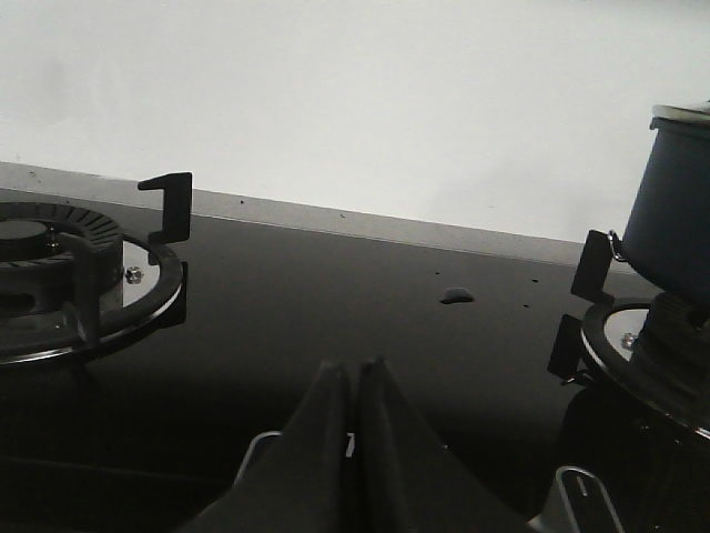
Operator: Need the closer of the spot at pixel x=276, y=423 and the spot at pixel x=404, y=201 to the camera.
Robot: the spot at pixel x=276, y=423
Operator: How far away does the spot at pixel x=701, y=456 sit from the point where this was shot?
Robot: 25.6cm
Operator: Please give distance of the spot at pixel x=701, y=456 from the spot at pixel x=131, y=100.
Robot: 52.8cm
